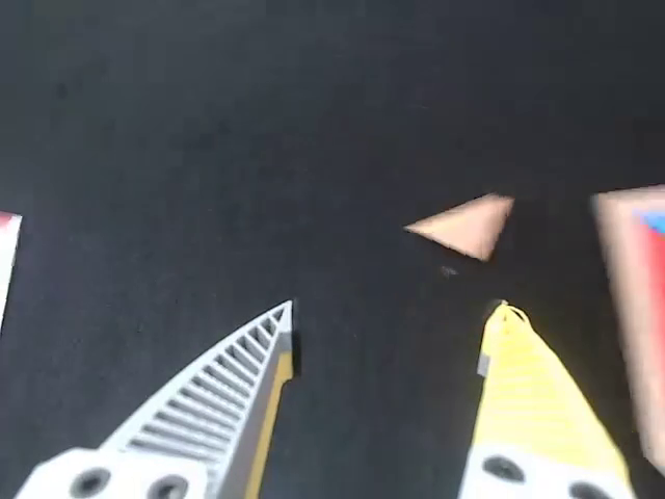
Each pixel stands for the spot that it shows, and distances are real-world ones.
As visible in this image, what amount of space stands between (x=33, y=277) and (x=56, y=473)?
23.4 centimetres

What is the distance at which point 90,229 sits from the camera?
0.267m

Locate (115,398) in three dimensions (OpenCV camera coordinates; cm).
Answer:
(-11.0, 8.3, 25.4)

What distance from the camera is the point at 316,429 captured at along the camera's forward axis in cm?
23.7

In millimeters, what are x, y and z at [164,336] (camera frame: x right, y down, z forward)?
(-84, 49, 254)

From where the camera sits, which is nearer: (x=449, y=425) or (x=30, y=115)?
(x=449, y=425)

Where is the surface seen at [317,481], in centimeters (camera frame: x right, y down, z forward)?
(-0.2, 11.7, 23.4)

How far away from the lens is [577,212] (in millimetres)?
232

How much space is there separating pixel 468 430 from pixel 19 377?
24.3 centimetres

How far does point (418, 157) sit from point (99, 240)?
181 mm

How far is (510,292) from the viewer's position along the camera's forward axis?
23.2cm

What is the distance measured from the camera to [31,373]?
0.867ft

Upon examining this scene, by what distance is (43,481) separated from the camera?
69 mm

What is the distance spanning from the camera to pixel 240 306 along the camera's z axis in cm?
25.0

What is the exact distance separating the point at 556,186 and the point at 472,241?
4.9 centimetres

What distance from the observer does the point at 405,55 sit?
0.829 feet

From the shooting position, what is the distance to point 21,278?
0.270 metres

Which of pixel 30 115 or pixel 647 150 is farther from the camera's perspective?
pixel 30 115

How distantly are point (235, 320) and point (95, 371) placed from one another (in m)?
0.083

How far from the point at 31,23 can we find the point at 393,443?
31.9 centimetres
